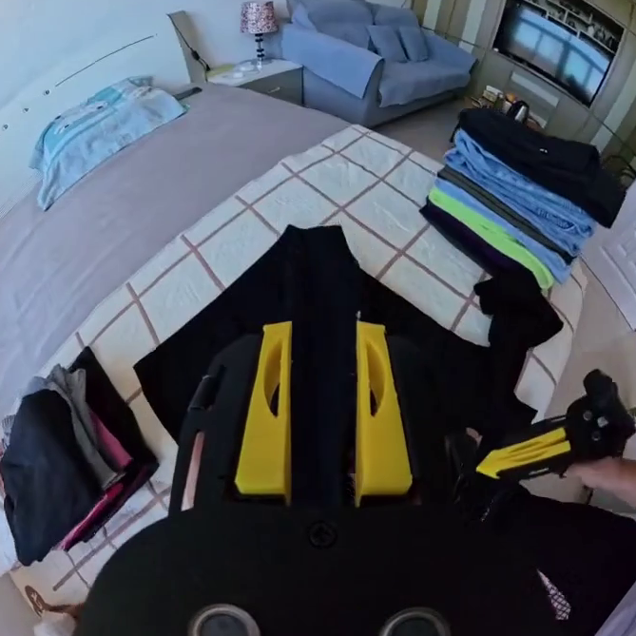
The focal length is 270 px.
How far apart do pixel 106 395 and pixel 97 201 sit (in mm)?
690

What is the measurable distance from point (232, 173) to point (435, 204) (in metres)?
0.539

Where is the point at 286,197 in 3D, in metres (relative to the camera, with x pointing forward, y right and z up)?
(0.614, -0.075, 0.297)

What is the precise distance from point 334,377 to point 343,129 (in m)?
0.815

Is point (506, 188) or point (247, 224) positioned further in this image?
point (247, 224)

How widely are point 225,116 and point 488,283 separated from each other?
106.8cm

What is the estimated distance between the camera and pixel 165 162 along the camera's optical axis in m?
0.709

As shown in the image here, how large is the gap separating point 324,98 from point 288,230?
1471 millimetres

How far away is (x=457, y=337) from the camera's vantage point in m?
0.467

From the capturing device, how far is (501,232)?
0.463 metres

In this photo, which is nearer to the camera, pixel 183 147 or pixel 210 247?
pixel 210 247

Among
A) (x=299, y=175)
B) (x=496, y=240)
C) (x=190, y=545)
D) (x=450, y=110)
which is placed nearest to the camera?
(x=190, y=545)

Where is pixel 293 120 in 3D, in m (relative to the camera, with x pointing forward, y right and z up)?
(0.801, -0.083, 0.710)

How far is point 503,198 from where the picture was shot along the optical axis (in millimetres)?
414

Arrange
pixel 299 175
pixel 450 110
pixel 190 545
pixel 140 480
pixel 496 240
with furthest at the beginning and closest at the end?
pixel 450 110 > pixel 299 175 > pixel 496 240 > pixel 140 480 > pixel 190 545

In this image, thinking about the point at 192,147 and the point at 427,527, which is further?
the point at 192,147

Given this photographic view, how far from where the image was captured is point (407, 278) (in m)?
0.524

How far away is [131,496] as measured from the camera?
1.079ft

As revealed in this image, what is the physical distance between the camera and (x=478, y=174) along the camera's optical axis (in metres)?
0.424

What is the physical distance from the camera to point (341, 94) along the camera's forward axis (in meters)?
1.279

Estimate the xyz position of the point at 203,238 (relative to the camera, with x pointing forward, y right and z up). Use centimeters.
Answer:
(55.9, -25.8, 18.4)

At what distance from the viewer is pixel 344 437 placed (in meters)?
0.387

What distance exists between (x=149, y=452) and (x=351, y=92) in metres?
1.843
